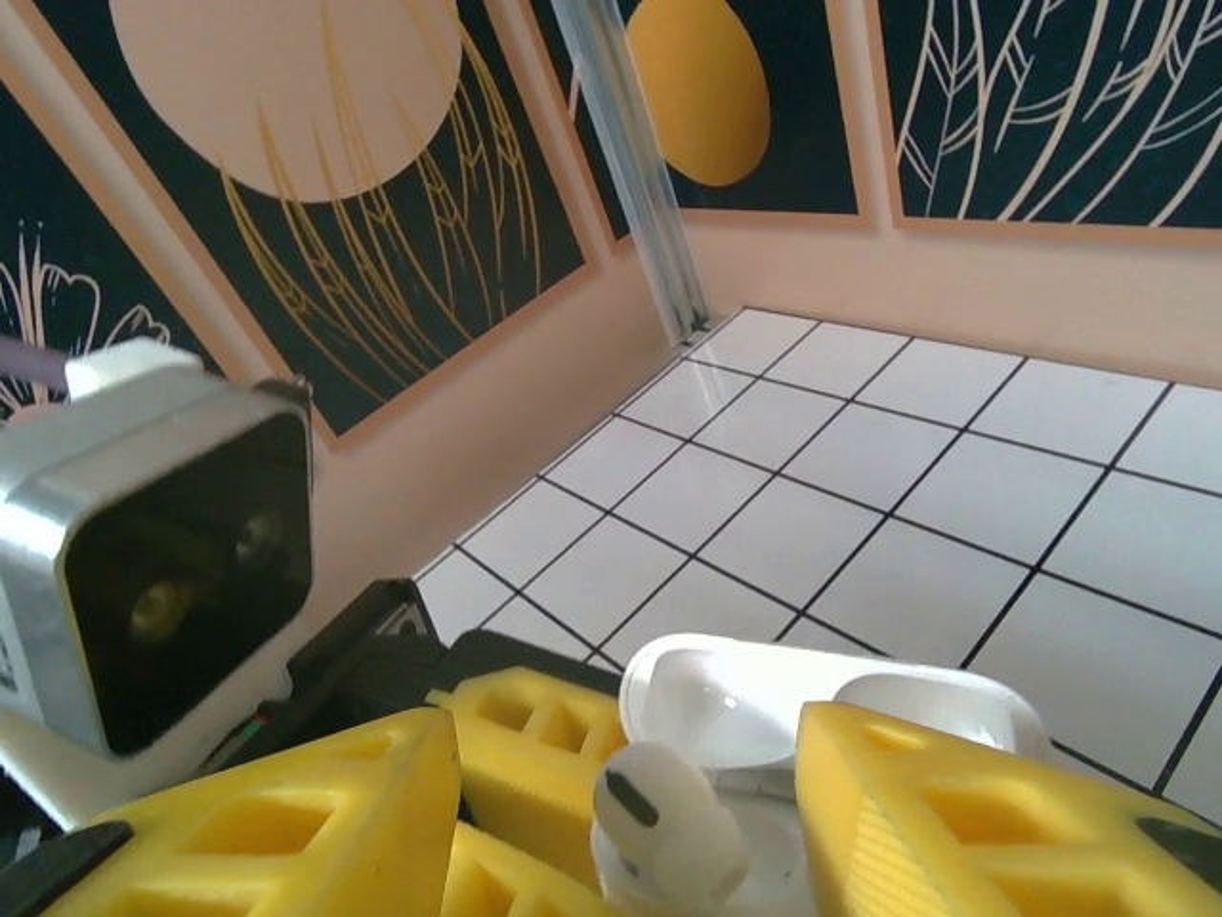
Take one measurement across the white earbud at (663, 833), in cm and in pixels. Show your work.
Physical size ≈ 1.4 cm
Endpoints: (626, 861), (715, 795)
Size in pixels = √((715 - 626)² + (861 - 795)²) = 111 px
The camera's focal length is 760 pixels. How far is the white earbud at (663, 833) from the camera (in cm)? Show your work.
Depth = focal length · physical size / size in pixels = 760 · 1.4 / 111 = 9.6 cm
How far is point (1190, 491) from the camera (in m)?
0.454
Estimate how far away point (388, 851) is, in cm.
6.8
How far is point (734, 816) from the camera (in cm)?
10.7
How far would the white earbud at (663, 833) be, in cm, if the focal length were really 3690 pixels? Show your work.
Depth = focal length · physical size / size in pixels = 3690 · 1.4 / 111 = 46.5 cm
